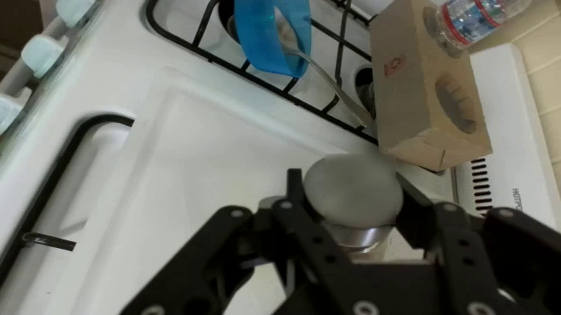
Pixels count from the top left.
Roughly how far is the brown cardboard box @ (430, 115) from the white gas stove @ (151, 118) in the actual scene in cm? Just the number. 27.3
